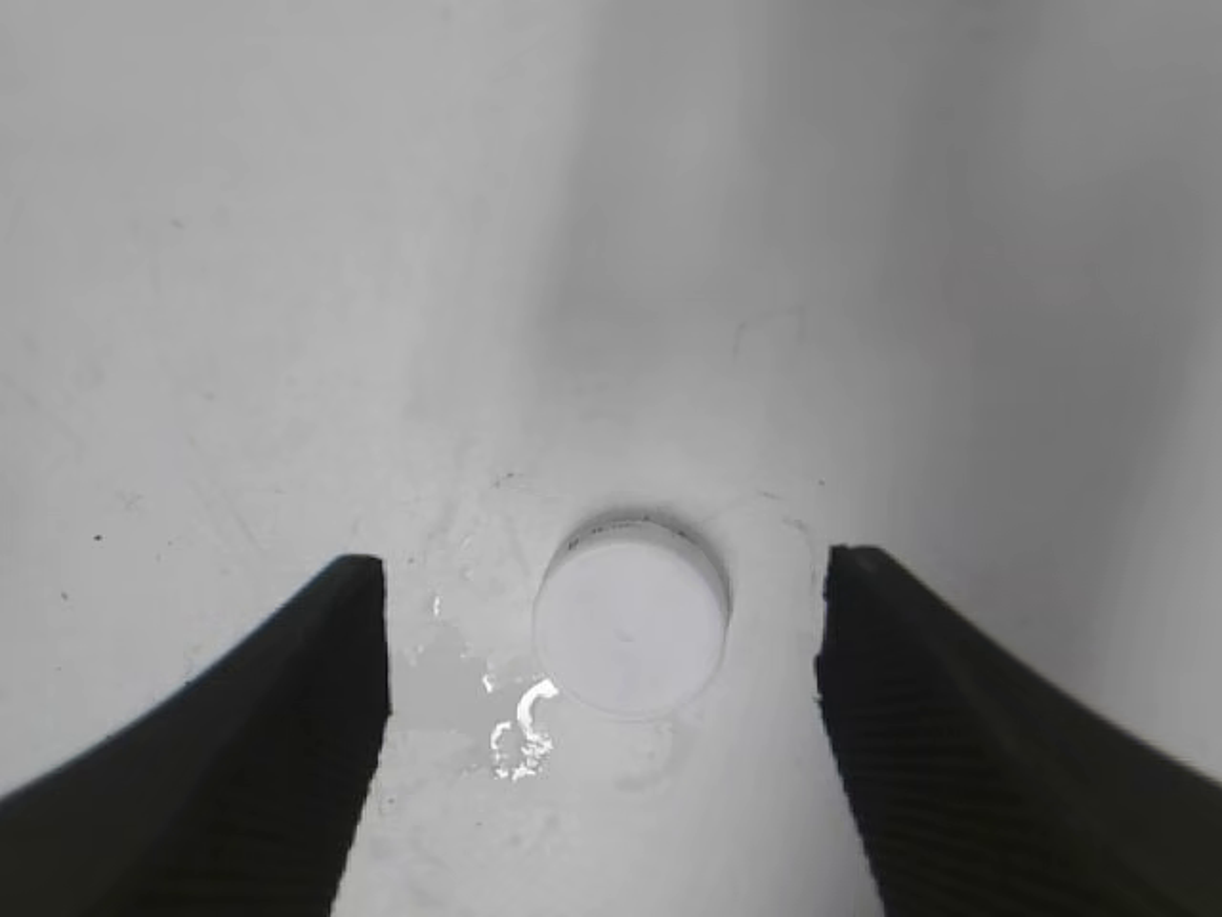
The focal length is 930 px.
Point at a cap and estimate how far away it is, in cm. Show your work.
Pixel: (631, 623)
Edge pixels: (596, 708), (673, 519)
Size in the image = sqrt((673 - 596)^2 + (708 - 519)^2) = 204 px
Actual size: about 4.0 cm
Depth = focal length * actual size / size in the image = 930 * 4.0 / 204 = 18.2 cm
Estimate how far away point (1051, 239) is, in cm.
17.1
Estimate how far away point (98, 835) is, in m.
0.064
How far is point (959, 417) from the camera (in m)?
0.179
